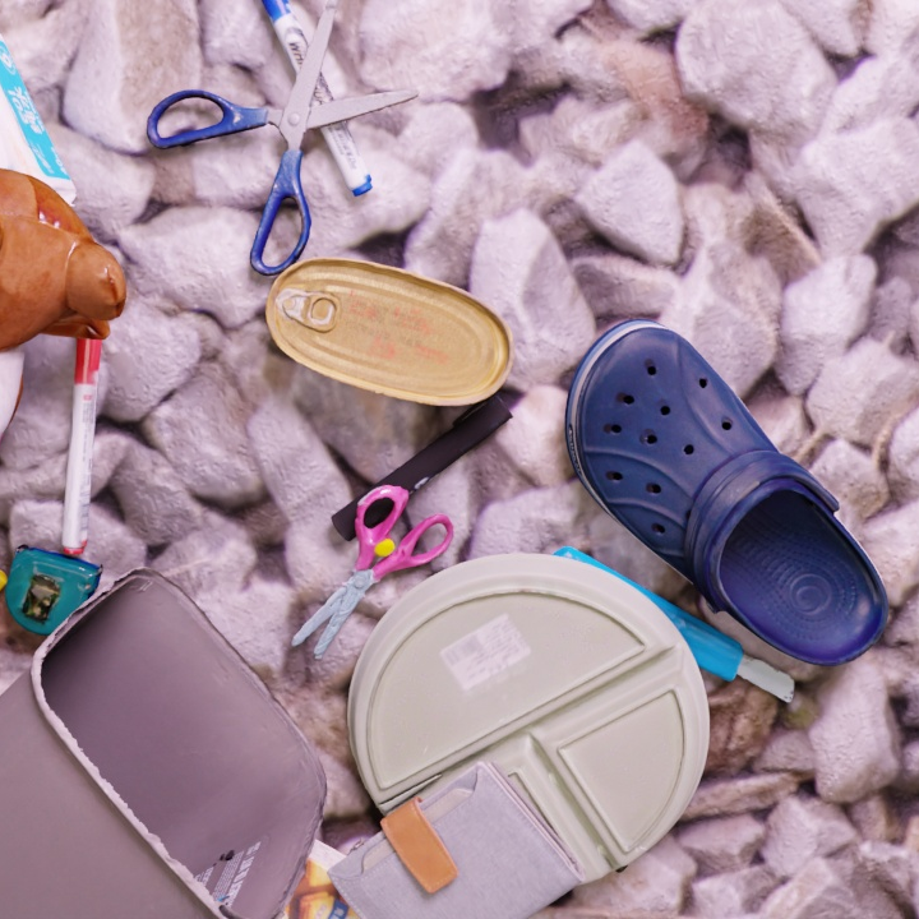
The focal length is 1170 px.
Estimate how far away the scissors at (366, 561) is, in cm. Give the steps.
Edge pixels: (292, 645), (443, 514)
Real span across the view: about 12.8 cm
Span in pixels = sqrt((443 - 292)^2 + (645 - 514)^2) = 200 px
Depth = focal length * real span / span in pixels = 1170 * 12.8 / 200 = 74.9 cm
